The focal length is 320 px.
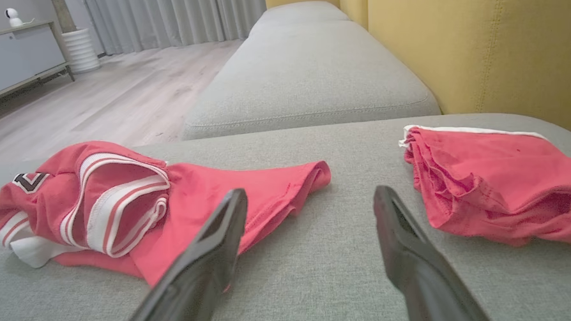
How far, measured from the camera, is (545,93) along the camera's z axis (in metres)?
0.505

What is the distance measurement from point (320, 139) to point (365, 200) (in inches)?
5.71

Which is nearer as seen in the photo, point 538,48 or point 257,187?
point 257,187

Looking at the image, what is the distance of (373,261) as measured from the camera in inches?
9.15

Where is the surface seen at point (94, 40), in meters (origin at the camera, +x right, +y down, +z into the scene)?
(-2.163, -1.365, 3.723)

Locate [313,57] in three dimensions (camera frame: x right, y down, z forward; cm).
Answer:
(7.6, -27.9, 85.8)

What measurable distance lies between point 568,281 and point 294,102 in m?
0.521

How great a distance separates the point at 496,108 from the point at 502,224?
42.2 cm

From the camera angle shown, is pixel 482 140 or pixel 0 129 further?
pixel 0 129

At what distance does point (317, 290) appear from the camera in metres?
0.219

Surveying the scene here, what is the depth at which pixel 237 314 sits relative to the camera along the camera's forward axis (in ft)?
0.701

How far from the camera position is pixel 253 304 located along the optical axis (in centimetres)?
21.8

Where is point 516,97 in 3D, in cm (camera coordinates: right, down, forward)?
(40.0, -10.9, 51.8)

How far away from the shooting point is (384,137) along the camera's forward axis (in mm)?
406

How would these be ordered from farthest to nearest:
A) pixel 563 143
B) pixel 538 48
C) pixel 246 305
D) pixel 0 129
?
pixel 0 129 > pixel 538 48 > pixel 563 143 > pixel 246 305

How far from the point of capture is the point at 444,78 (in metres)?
0.633

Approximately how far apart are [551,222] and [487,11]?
43.2cm

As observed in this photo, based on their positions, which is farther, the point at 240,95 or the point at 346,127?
the point at 240,95

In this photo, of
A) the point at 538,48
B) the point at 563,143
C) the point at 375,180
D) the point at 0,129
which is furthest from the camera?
the point at 0,129

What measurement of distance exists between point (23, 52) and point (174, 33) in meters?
1.623

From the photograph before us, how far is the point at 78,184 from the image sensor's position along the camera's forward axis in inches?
11.02

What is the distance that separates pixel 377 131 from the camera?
1.413 ft

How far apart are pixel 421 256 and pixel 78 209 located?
0.271m
